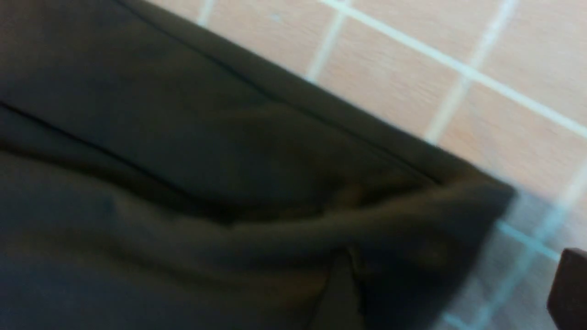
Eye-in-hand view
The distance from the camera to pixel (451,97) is 5.7 in.
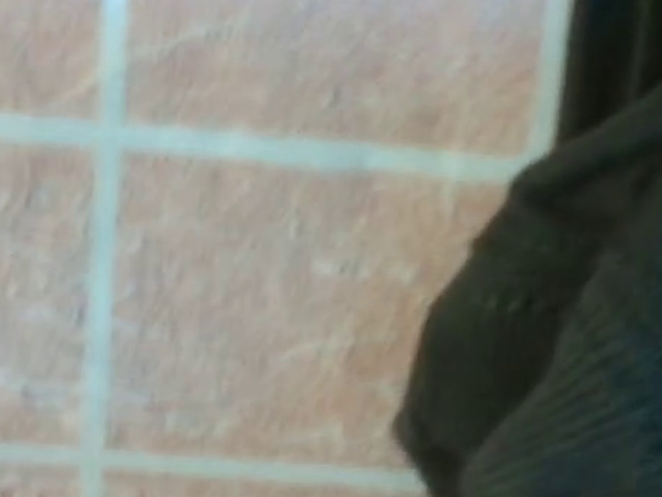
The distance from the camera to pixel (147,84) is 5.6 in.
